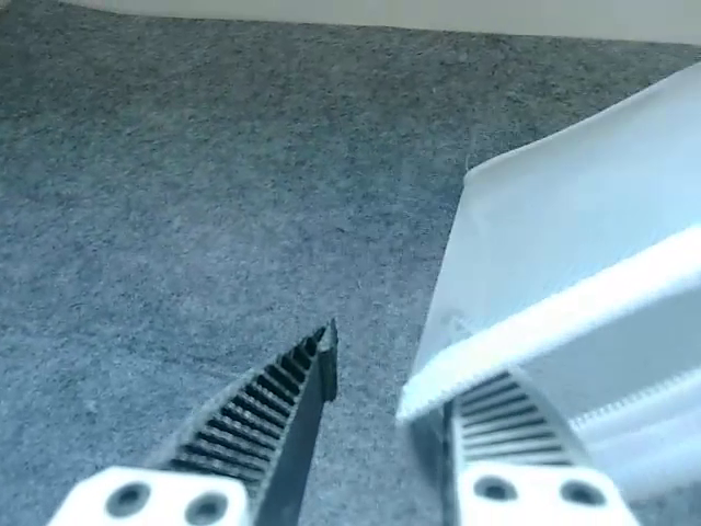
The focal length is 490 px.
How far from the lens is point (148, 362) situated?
0.244m

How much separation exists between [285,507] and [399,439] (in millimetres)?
134

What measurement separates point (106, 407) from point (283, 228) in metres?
0.126

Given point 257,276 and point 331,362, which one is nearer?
point 331,362

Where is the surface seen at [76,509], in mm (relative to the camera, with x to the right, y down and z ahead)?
(-37, 34, 67)

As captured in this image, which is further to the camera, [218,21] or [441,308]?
[218,21]

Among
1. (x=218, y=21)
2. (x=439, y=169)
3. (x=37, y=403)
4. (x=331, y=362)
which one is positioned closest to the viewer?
(x=331, y=362)

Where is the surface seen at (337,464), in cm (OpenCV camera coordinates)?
(-0.5, 8.5, 20.9)

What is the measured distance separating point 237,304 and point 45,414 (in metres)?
0.101

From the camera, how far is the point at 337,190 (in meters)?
0.297

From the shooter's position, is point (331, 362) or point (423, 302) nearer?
point (331, 362)

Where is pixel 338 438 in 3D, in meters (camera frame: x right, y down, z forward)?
(-0.005, 0.077, 0.215)

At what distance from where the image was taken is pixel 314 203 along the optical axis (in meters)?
0.292

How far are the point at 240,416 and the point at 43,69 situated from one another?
420mm

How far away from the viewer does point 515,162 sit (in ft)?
0.966

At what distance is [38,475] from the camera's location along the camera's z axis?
0.217 meters

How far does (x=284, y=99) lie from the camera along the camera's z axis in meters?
0.349

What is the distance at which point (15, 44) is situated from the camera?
16.66 inches

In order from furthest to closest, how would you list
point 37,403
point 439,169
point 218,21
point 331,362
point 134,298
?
point 218,21, point 439,169, point 134,298, point 37,403, point 331,362

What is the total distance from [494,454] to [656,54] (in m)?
0.362

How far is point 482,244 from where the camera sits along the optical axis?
0.262m

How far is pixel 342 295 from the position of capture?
0.255 metres

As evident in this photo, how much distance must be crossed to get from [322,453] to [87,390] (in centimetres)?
11.9
